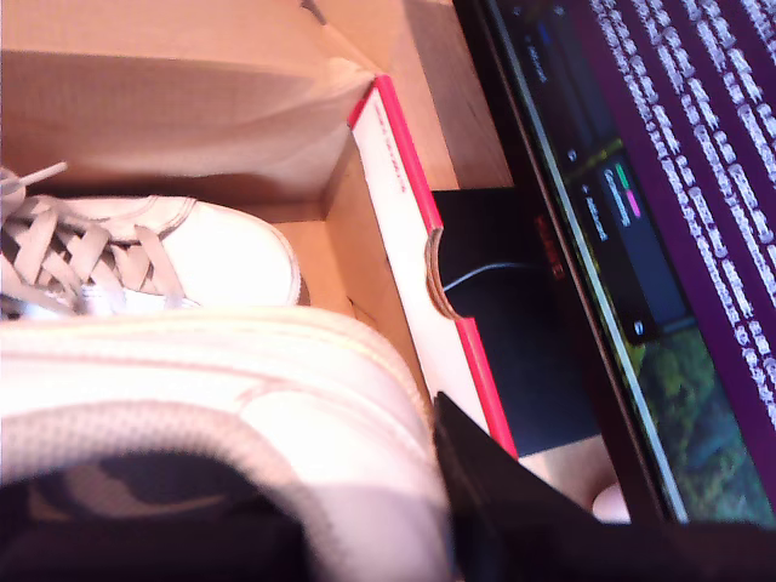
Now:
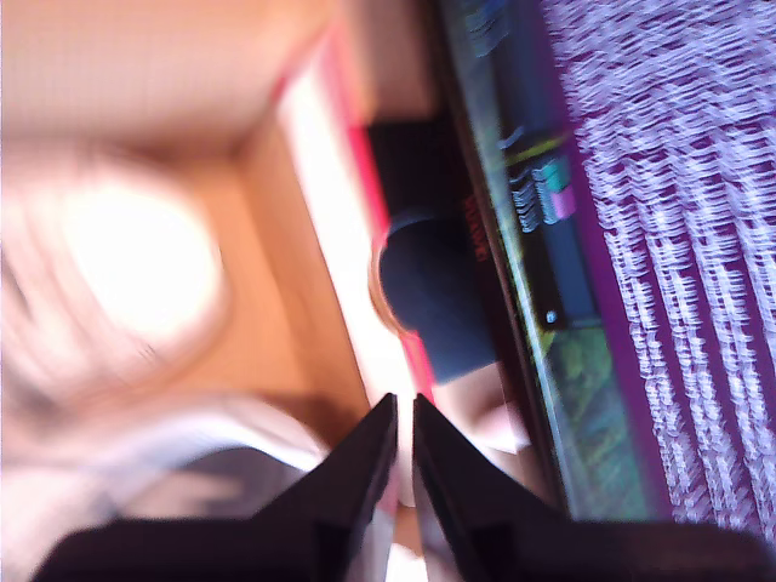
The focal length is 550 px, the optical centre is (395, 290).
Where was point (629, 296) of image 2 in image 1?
[722, 282]
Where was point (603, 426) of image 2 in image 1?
[716, 446]
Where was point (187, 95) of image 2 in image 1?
[280, 142]
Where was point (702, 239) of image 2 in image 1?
out of view
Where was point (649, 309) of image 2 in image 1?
[746, 291]
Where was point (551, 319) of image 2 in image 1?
[639, 330]
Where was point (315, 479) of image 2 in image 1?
on the gripper
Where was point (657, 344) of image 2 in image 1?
[761, 330]
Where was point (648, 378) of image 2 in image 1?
[759, 379]
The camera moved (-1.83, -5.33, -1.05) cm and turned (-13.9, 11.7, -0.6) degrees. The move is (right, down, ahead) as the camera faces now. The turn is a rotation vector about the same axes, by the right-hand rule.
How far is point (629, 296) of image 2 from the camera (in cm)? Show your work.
Same point in image 1: (722, 282)
Lens distortion: small
With the camera's turn undone = (722, 282) rotated by (13.9, -11.7, 0.6) degrees = (593, 155)
Shift in y = 155 - 296 = -141 px
Pixels from centre = 155 - 290 = -135 px
Depth = (focal length · move down - pixels from centre · move ahead) / shift = (550 · (-5.33) - (-135) · (-1.05)) / (-141) = (-2931.5 - 141.75) / (-141) = -3073.25 / (-141) = 21.8 cm
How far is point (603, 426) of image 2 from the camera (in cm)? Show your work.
Same point in image 1: (716, 446)
Lens distortion: small
With the camera's turn undone = (716, 446) rotated by (13.9, -11.7, 0.6) degrees = (570, 303)
Shift in y = 303 - 426 = -123 px
Pixels from centre = 303 - 290 = 13 px
Depth = (focal length · move down - pixels from centre · move ahead) / shift = (550 · (-5.33) - 13 · (-1.05)) / (-123) = (-2931.5 - (-13.65)) / (-123) = -2917.85 / (-123) = 23.7 cm
